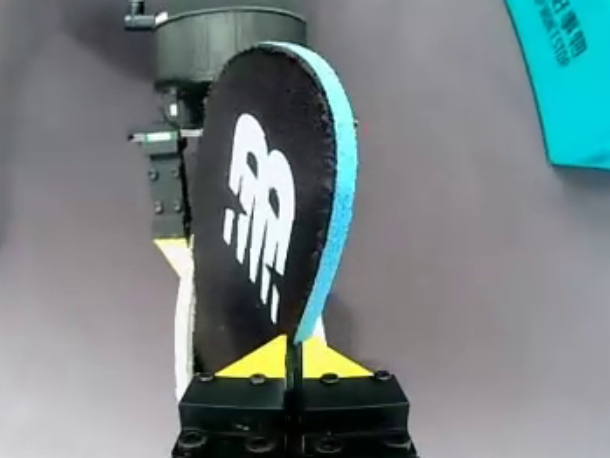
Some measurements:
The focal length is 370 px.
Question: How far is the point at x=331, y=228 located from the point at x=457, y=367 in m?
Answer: About 0.243 m.

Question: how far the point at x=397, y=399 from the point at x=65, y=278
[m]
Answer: About 0.277 m.

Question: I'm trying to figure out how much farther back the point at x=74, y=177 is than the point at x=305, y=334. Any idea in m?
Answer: About 0.153 m.

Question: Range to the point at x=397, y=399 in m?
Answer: About 0.080 m.

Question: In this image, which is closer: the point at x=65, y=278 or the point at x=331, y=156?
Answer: The point at x=331, y=156.

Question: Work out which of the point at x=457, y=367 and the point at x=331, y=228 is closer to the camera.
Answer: The point at x=331, y=228.

